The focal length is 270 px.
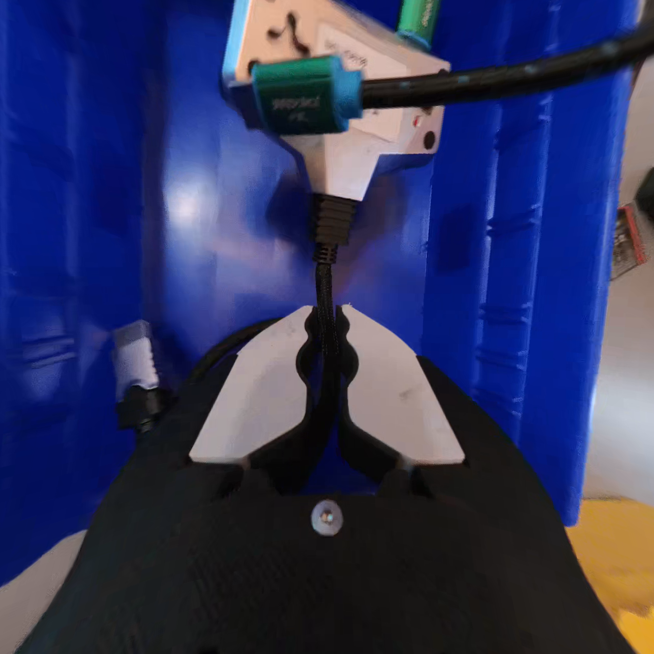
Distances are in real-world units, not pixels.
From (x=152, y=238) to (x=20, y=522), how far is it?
0.134 meters

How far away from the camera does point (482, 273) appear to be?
0.156 m

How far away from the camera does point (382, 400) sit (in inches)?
3.09

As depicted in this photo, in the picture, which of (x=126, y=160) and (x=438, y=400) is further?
(x=126, y=160)

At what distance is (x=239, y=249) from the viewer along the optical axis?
0.170 meters

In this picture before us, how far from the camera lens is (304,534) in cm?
4.8

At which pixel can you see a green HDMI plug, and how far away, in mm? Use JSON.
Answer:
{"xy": [304, 100], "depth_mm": 76}

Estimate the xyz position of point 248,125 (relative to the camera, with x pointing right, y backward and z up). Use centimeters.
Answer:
(-2.8, -9.6, 7.0)

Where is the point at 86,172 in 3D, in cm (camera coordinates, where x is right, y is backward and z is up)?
(-10.0, -11.4, 6.4)

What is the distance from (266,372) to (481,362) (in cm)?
12.8

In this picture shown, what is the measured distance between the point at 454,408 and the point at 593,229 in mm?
101

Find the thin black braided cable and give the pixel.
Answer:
(326, 293)

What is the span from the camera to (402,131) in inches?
4.37

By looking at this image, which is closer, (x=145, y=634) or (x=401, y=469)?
(x=145, y=634)

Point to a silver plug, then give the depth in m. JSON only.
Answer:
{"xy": [136, 357], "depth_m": 0.134}

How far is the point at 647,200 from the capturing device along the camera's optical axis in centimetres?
24.9

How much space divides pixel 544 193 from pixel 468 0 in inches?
5.27

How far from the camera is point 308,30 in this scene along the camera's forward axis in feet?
0.285

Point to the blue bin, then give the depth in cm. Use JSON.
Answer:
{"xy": [124, 177], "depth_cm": 13.9}

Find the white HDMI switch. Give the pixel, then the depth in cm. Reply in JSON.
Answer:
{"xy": [350, 141], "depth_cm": 10.5}

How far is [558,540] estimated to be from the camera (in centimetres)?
5.1
